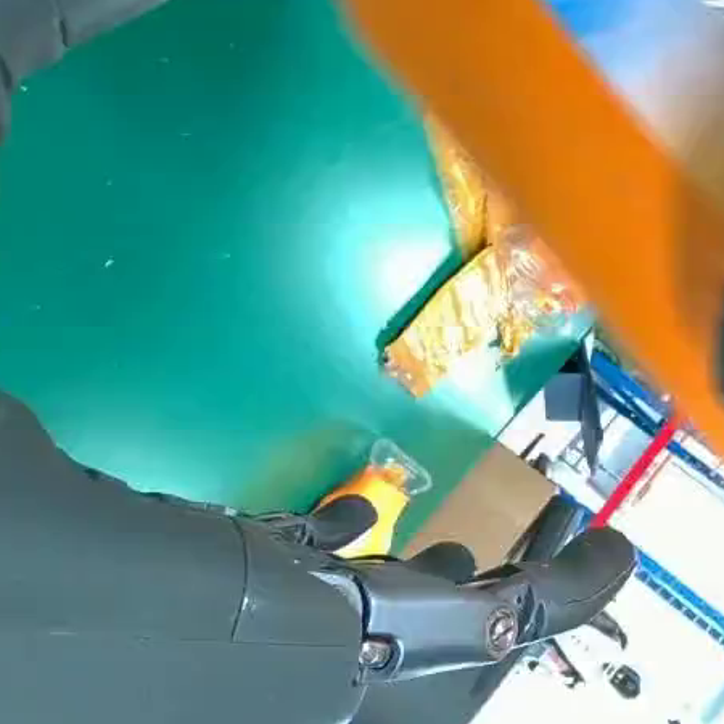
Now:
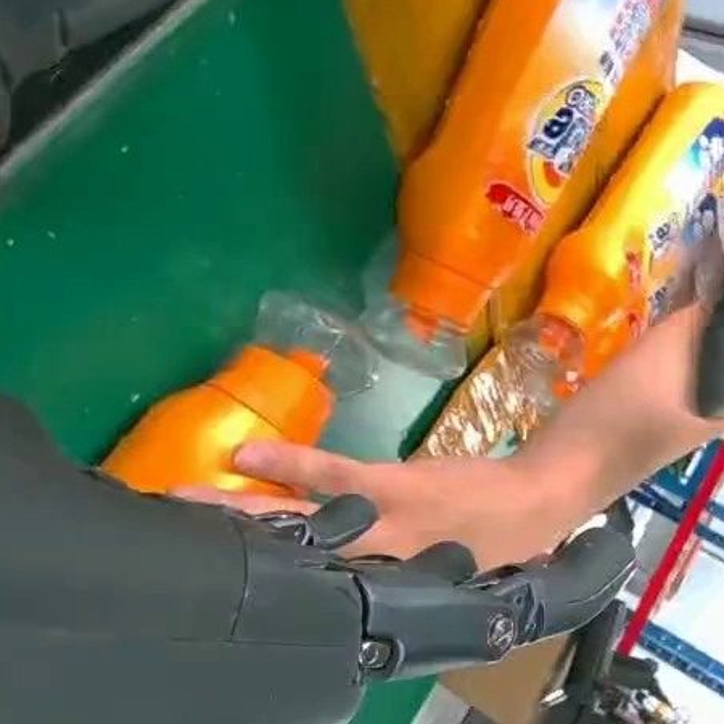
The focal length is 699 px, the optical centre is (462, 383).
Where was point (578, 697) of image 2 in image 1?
hidden
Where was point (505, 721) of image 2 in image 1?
hidden
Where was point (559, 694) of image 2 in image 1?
hidden
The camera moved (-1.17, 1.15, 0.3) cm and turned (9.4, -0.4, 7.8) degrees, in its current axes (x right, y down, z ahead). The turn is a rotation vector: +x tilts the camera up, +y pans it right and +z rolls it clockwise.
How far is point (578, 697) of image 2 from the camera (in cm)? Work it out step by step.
Match in image 1: hidden, so can't triangulate
Depth ≈ 87.5 cm
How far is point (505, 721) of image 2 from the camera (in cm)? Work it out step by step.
Match in image 1: hidden, so can't triangulate
Depth ≈ 86.5 cm
